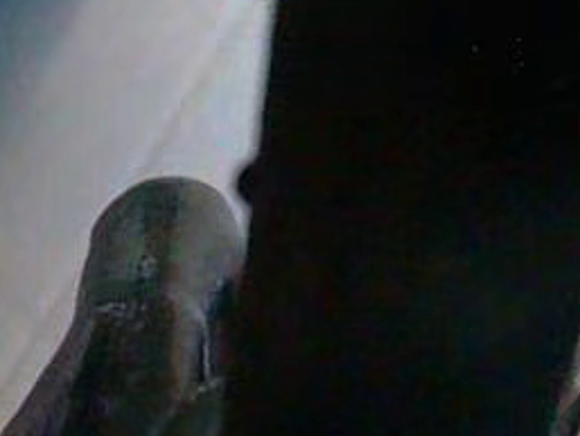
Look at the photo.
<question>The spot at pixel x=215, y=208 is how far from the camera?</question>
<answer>approximately 0.090m</answer>
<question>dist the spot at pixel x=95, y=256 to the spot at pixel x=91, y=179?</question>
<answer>approximately 0.465m</answer>
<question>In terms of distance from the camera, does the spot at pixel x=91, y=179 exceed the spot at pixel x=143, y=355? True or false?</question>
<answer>true</answer>
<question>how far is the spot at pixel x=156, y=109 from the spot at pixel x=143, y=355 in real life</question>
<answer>approximately 0.470m</answer>
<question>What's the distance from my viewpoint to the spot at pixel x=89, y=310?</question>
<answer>approximately 0.079m</answer>
